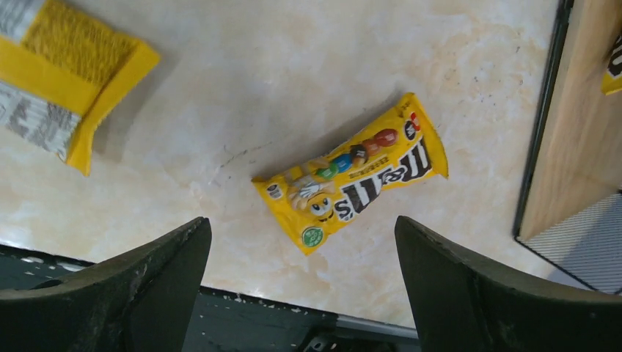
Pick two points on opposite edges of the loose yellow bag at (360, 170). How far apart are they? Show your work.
True span ≈ 11.5 cm
Edge pixels: (276, 219), (434, 129)
Span in pixels = √((434 - 276)² + (219 - 129)²) = 182 px
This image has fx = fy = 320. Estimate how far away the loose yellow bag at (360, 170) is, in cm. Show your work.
Distance from the camera = focal length · true span / span in pixels = 320 · 11.5 / 182 = 20.2 cm
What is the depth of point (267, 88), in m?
0.172
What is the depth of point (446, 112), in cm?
23.1
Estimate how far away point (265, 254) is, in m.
0.222
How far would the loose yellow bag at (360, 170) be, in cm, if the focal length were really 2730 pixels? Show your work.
Distance from the camera = focal length · true span / span in pixels = 2730 · 11.5 / 182 = 172.5 cm
